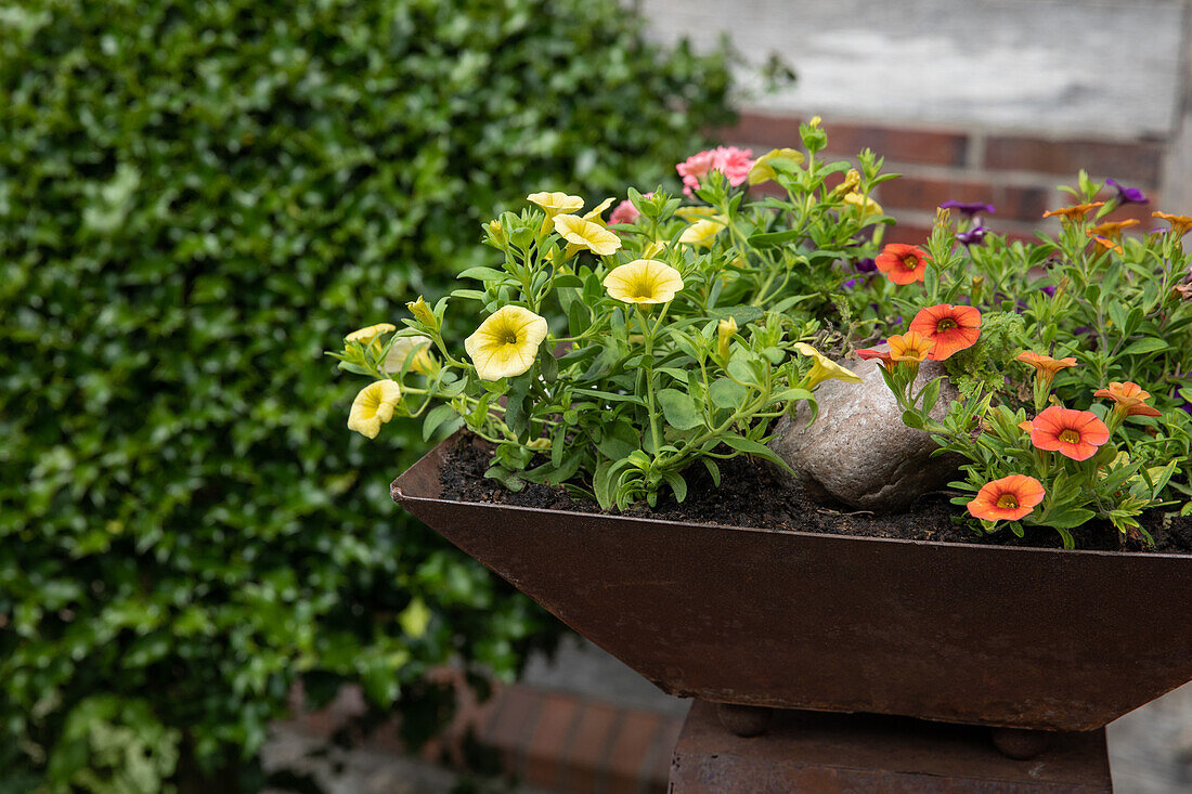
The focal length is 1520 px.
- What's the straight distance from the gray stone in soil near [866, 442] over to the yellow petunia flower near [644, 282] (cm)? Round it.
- around 12 cm
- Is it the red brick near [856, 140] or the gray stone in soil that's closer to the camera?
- the gray stone in soil
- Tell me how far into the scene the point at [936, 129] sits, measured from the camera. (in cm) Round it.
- around 124 cm
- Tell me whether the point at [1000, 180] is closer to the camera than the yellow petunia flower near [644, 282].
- no
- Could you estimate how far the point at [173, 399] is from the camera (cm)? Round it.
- around 109 cm
